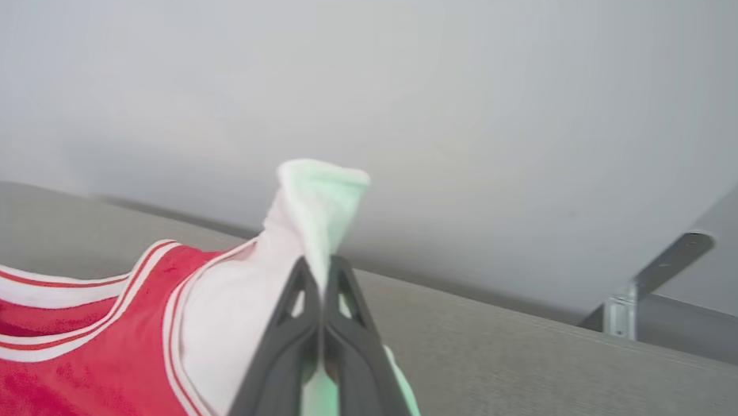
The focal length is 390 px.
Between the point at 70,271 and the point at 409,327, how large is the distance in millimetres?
320

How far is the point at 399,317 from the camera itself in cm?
33.1

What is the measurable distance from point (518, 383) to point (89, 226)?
424mm

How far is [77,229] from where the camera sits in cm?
37.5

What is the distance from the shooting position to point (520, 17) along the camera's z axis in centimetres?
28.2

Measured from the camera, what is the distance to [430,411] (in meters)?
0.286

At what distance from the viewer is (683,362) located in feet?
1.058

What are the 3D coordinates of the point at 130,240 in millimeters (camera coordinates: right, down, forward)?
(-242, 33, 368)

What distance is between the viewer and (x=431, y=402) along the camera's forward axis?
0.290m

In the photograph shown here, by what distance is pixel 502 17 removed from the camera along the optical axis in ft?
0.932

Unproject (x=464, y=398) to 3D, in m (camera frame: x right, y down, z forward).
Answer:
(0.067, 0.136, 0.294)

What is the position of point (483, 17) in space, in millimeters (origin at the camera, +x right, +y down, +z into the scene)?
(80, -136, 285)

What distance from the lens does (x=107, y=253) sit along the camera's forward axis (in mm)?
356

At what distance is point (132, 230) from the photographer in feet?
1.238
